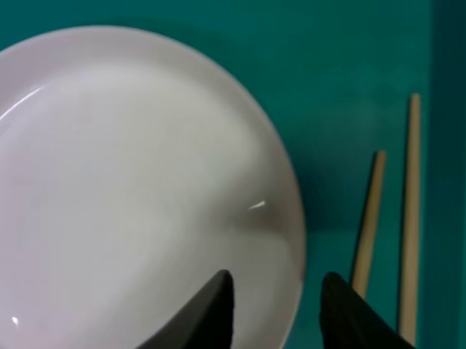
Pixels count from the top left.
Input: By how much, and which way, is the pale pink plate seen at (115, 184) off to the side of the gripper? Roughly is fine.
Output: left by 7 centimeters
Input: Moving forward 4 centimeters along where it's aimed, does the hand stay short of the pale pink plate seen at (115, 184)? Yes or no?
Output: yes
